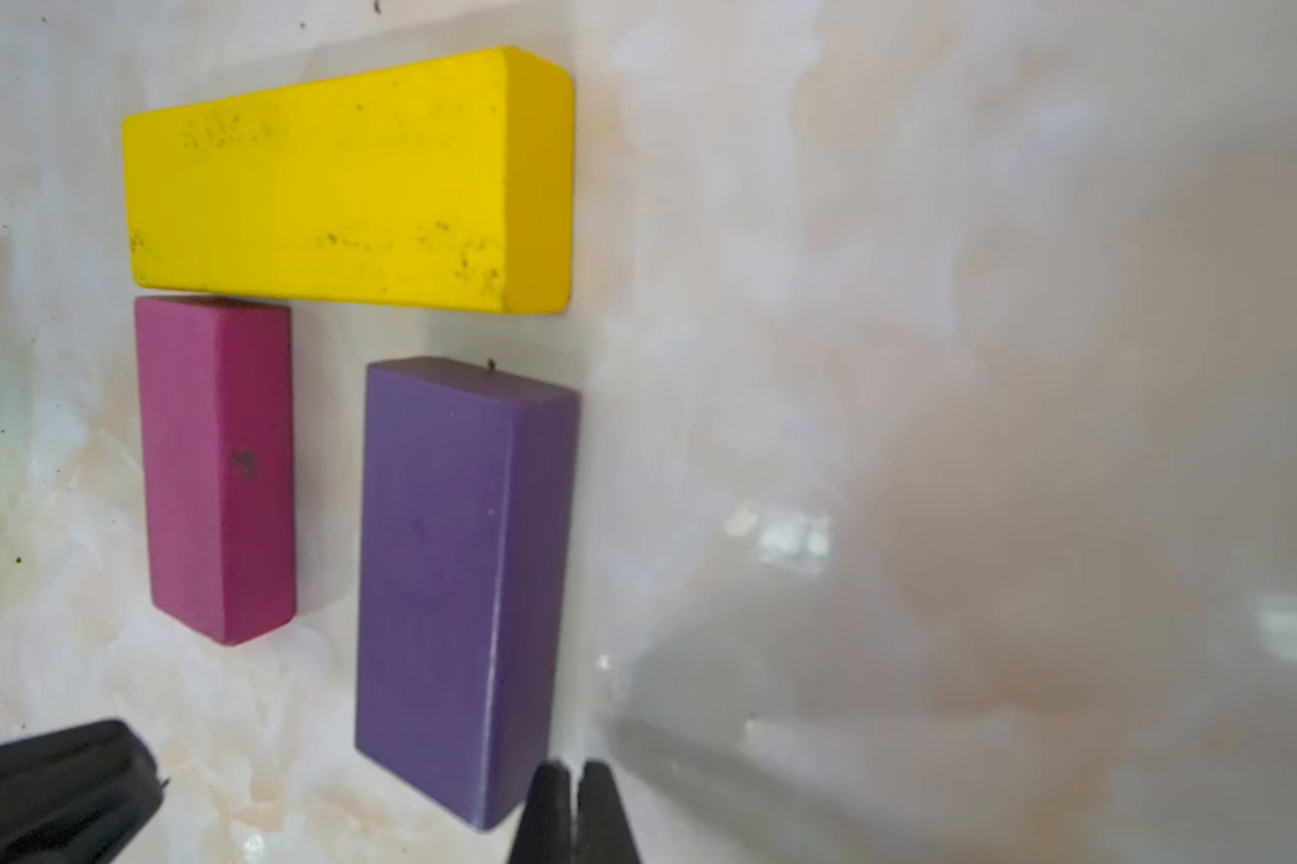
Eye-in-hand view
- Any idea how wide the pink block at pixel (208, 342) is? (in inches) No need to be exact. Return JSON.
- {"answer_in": 1}
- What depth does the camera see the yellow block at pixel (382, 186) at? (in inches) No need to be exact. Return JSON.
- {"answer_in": 4}
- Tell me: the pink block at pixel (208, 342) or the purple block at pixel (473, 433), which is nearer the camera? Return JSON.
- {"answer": "purple block"}
